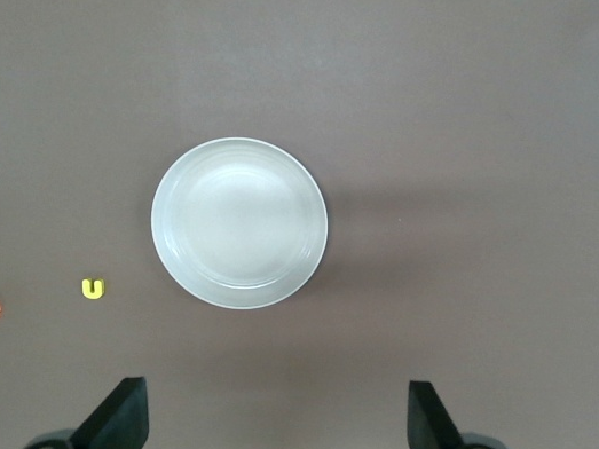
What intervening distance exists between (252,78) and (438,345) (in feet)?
1.285

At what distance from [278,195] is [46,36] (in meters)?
0.304

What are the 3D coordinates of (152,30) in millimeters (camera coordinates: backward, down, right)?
(-481, -209, -158)

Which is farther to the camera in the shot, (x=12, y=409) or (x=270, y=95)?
(x=12, y=409)

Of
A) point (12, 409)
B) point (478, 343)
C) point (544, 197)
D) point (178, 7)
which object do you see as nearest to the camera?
point (178, 7)

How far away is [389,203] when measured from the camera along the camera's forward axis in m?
0.517

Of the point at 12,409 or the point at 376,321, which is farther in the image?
the point at 12,409

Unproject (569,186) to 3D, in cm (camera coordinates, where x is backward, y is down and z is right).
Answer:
(-50.7, -4.5, 31.6)

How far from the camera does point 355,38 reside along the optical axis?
47.8 cm

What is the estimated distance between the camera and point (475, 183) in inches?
20.04

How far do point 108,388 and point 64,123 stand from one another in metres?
0.337

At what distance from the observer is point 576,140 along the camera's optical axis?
0.496 meters

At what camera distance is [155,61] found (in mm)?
488

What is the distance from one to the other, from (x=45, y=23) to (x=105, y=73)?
80 millimetres

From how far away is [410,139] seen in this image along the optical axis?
50.0 centimetres

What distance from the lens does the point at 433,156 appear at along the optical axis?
1.651ft

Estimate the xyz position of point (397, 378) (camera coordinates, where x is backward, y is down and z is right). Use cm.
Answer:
(-56.4, 19.8, 12.7)

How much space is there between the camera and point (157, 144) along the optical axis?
1.666ft

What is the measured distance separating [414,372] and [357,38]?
40.9 cm

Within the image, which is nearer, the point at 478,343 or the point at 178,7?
the point at 178,7

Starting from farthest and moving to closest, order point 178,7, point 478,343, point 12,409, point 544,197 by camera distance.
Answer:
point 12,409
point 478,343
point 544,197
point 178,7

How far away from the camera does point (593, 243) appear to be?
0.521 meters

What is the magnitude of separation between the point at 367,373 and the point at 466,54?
15.70 inches
